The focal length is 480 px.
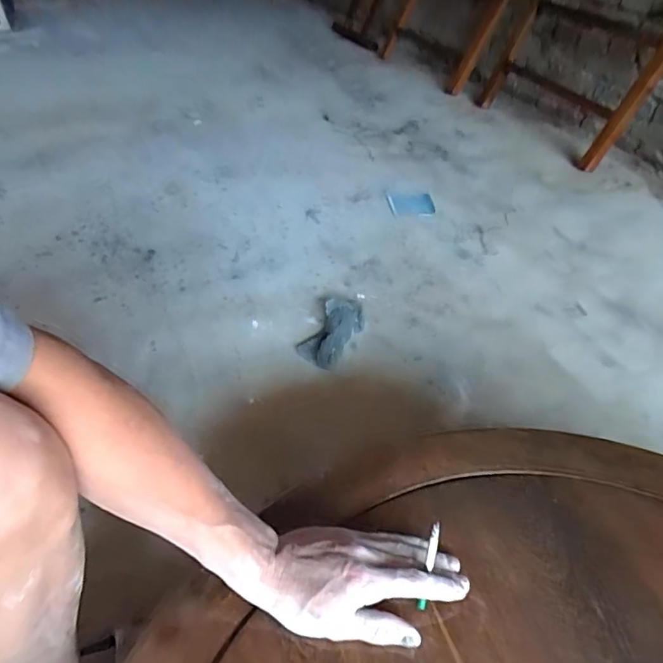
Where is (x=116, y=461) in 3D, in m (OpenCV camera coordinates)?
(-0.150, 0.090, 0.337)

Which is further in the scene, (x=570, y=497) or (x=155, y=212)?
(x=155, y=212)

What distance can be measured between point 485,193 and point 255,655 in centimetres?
140.7

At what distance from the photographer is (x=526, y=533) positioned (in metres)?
0.454

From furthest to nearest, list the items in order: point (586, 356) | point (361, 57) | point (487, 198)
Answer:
1. point (361, 57)
2. point (487, 198)
3. point (586, 356)

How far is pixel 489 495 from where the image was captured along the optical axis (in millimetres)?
487

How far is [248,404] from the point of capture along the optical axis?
0.869 meters

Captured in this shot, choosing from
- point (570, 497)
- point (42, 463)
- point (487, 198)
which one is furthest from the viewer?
point (487, 198)

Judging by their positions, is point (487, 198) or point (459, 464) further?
point (487, 198)

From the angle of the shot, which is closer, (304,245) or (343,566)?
(343,566)

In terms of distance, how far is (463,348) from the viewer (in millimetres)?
999

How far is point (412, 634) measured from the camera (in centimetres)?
38.0

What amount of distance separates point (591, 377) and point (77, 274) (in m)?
1.124

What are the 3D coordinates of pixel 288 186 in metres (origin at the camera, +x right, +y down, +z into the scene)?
(-0.131, -0.438, 1.458)

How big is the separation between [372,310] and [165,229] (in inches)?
23.86

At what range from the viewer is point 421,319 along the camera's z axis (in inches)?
40.30

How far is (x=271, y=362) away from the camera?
92.8 centimetres

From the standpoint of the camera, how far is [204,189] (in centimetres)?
142.4

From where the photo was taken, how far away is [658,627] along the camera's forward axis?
39.6 centimetres

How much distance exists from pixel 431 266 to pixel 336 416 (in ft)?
1.589

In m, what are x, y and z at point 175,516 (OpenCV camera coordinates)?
(-0.115, 0.137, 0.358)

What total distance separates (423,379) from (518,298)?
35.1cm

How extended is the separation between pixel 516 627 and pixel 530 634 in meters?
0.011
